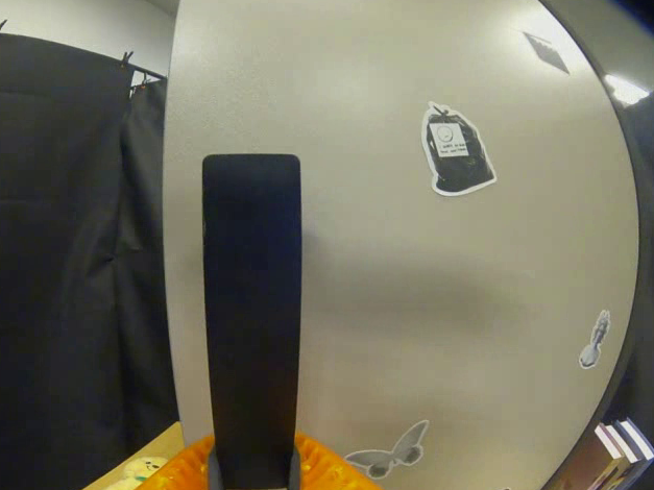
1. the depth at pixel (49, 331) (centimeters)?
Approximately 64.7 centimeters
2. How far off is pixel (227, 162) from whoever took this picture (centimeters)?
Approximately 11.2 centimeters
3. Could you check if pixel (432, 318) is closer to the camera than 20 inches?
Yes
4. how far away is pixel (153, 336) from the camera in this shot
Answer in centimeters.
Approximately 84.9 centimeters
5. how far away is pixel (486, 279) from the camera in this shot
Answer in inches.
Approximately 7.1 inches
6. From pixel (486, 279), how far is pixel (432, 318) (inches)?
Approximately 1.7 inches
